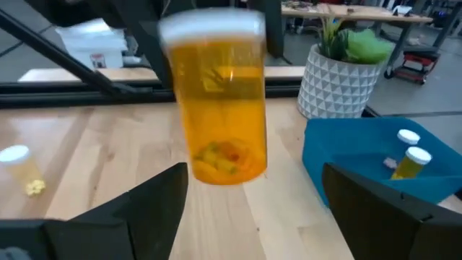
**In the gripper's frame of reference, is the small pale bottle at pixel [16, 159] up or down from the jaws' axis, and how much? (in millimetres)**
down: 59 mm

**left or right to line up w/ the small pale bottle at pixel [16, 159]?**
left

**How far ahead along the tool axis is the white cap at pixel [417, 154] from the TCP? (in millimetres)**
175 mm

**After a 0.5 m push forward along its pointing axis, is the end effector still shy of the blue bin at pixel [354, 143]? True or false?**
false

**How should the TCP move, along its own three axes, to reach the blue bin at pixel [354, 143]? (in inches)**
right: 7.4 in, then down: 3.7 in, then forward: 9.9 in

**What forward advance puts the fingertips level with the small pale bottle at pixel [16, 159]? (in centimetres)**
12.5 cm

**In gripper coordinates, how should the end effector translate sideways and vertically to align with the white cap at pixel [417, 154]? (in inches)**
right: 9.1 in, then down: 3.1 in

